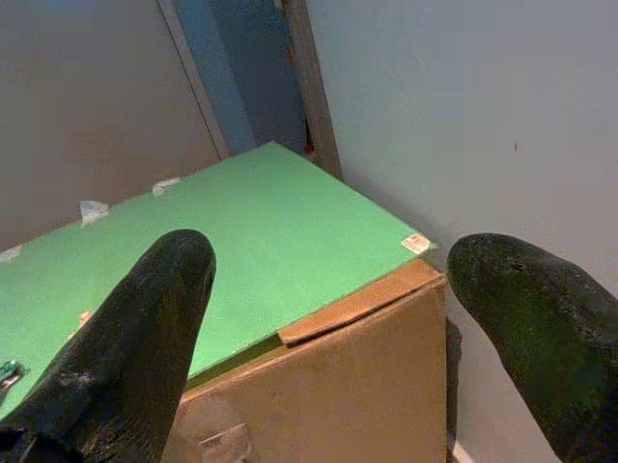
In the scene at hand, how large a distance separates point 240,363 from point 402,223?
0.732 feet

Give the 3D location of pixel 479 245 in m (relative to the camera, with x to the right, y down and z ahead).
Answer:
(0.040, 0.004, 0.093)

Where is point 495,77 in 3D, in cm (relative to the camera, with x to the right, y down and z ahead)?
(12.6, -10.0, 26.4)

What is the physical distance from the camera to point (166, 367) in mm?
71

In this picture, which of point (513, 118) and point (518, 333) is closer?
point (518, 333)

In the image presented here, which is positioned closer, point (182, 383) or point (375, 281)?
point (182, 383)

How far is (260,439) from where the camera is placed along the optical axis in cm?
37.1

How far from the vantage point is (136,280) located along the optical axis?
0.242 ft

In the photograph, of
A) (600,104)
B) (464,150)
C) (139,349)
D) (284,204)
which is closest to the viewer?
(139,349)

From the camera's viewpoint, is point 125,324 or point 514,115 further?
point 514,115

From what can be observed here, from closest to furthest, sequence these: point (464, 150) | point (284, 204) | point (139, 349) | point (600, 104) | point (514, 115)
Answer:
point (139, 349) → point (600, 104) → point (514, 115) → point (464, 150) → point (284, 204)

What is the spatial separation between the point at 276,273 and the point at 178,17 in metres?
0.973

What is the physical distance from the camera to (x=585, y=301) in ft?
0.215

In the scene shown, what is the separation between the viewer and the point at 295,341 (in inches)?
13.40

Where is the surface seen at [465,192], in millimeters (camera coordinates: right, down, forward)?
(137, -30, 342)

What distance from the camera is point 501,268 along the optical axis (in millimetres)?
82

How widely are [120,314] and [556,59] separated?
254mm

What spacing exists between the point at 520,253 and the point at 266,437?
0.360 meters

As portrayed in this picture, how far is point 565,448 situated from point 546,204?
0.778ft

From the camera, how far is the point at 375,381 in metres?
0.393

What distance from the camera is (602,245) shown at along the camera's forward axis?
241 mm

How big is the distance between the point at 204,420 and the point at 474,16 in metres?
0.370

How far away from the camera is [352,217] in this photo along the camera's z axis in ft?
1.536
